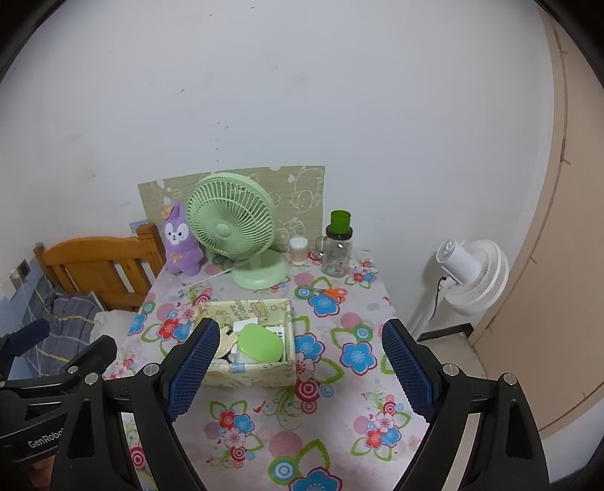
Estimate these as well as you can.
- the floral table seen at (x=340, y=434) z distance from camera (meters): 0.317
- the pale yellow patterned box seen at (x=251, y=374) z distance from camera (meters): 0.351
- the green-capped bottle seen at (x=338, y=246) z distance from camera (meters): 0.599
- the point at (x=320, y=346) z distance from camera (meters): 0.477
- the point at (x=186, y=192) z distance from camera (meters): 0.626
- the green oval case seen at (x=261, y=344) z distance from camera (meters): 0.415
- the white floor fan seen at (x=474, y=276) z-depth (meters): 0.621
